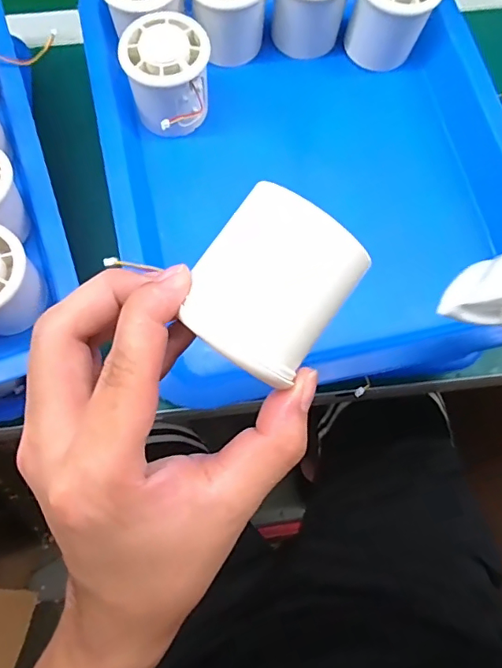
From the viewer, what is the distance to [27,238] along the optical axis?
324mm

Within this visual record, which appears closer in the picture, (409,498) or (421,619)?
(421,619)

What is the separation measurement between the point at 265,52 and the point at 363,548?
0.456 metres

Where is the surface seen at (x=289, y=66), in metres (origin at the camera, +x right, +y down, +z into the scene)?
(0.029, -0.203, 0.384)

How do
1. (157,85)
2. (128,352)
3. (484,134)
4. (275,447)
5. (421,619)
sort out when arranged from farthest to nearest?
(421,619) > (484,134) > (157,85) > (275,447) > (128,352)

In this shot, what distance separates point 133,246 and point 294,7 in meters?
0.203

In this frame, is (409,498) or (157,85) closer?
(157,85)

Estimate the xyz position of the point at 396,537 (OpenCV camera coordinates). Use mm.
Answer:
(143, 203, 511)

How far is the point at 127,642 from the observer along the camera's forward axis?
186mm

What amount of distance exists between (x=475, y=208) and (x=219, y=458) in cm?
26.8

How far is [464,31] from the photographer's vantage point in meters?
0.356

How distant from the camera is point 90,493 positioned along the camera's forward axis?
0.152 meters

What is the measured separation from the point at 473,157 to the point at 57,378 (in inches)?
12.35

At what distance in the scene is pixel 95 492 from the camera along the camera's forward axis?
152 mm

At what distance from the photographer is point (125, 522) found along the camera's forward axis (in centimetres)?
15.9

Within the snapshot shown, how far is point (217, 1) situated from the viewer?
33.2 cm

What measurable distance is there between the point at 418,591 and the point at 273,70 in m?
0.470

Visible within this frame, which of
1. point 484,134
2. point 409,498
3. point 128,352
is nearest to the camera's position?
point 128,352

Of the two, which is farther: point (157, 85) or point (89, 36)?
point (89, 36)

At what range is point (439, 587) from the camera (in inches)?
19.30

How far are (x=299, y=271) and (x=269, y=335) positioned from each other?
0.024m

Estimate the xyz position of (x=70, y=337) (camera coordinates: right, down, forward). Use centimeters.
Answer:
(-6.2, 0.1, 16.9)

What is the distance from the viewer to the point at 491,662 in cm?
44.8
